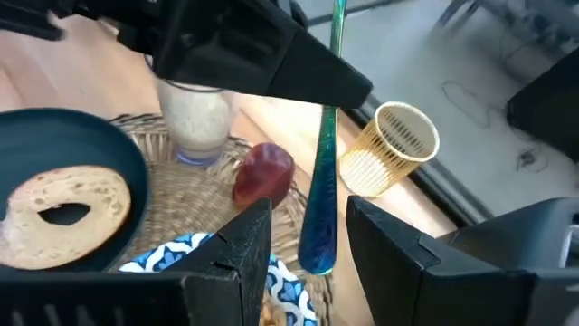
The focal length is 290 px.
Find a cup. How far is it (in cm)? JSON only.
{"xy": [390, 148], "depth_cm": 31.1}
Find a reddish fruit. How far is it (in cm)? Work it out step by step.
Pixel: (263, 172)
Endpoints: (239, 167), (287, 191)
Apparent size = sqrt((287 - 239)^2 + (191 - 167)^2) = 54 px
Physical size ≈ 5.7 cm
Distance = focal length * physical size / apparent size = 290 * 5.7 / 54 = 30.6 cm
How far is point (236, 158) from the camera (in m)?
0.359
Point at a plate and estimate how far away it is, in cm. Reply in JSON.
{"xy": [99, 144], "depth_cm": 30.0}
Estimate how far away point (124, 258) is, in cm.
27.0
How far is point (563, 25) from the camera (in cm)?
181.3
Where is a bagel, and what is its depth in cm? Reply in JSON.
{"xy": [62, 204], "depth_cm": 26.7}
